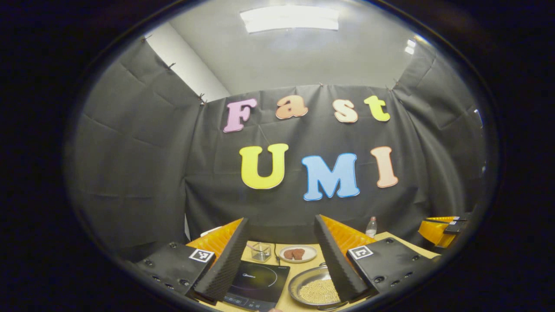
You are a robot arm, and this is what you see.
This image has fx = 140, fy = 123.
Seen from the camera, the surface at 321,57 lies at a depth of 1769 mm.
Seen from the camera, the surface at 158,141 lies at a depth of 769 mm.
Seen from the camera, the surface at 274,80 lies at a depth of 2539 mm.
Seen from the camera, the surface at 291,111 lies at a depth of 1066 mm.
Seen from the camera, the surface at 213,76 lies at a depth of 2296 mm.
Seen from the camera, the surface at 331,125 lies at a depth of 946 mm.
